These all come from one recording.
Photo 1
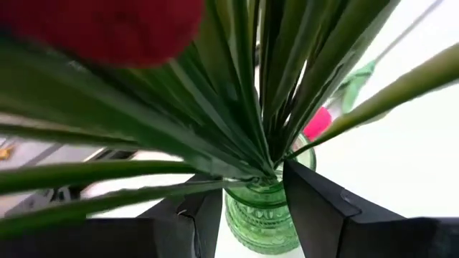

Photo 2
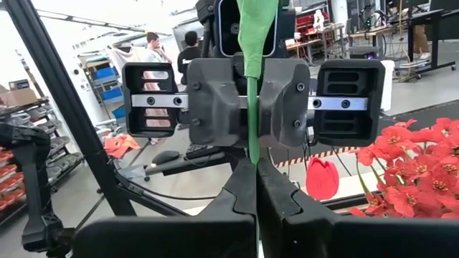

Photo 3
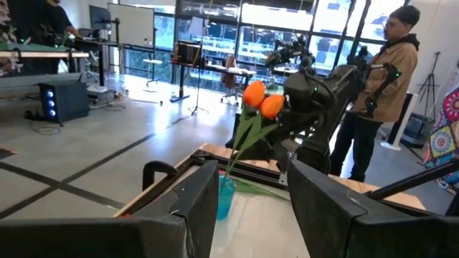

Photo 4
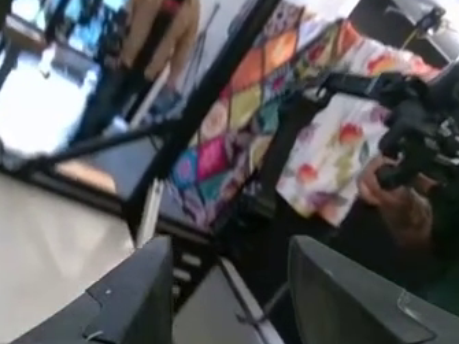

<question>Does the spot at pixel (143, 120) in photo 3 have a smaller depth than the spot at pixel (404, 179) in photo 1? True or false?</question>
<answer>False.</answer>
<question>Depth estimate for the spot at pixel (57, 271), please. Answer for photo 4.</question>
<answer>23.5 inches.</answer>
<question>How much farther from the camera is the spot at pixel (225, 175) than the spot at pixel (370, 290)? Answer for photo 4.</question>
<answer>129.3 inches.</answer>
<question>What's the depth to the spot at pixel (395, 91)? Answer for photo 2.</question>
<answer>146.2 inches.</answer>
